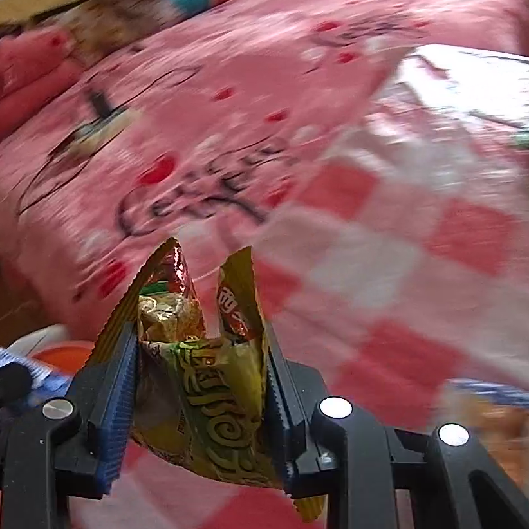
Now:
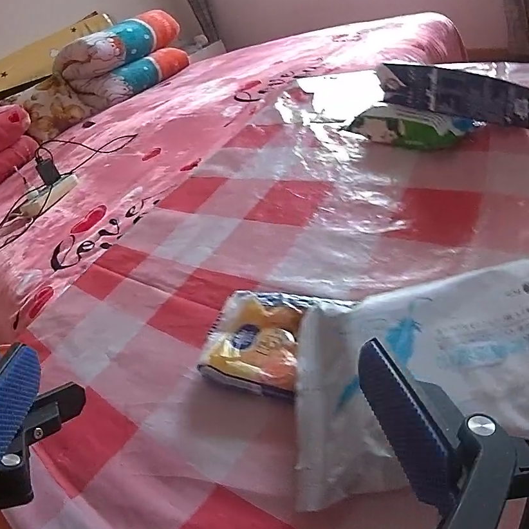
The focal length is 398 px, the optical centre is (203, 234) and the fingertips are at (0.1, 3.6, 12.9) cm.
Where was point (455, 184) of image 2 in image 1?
out of view
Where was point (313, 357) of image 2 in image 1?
out of view
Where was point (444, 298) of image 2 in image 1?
out of view
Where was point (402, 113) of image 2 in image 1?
out of view
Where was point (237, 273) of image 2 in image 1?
[435, 336]
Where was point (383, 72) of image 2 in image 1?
out of view
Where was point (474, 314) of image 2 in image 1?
out of view
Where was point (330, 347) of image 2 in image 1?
out of view
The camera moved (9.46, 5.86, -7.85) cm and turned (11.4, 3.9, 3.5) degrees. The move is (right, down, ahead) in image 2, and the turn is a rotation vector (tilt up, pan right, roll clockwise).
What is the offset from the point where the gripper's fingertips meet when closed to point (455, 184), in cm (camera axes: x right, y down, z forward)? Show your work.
Same point in image 1: out of view, so can't triangulate
Depth by eye: about 23.1 cm
Right of the camera: about 17.3 cm
Down from the camera: about -3.5 cm
Offset = (right, down, depth) - fingertips = (17.3, -3.5, 23.1) - (0.1, 3.6, 12.9) = (17.2, -7.1, 10.2) cm
Between the fingers? no
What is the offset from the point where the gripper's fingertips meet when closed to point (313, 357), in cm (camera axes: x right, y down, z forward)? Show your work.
Same point in image 1: out of view, so can't triangulate
Depth by eye: about 16.0 cm
Right of the camera: about 4.7 cm
Down from the camera: about 5.2 cm
Offset = (right, down, depth) - fingertips = (4.7, 5.2, 16.0) - (0.1, 3.6, 12.9) = (4.6, 1.6, 3.1) cm
Between the fingers? no
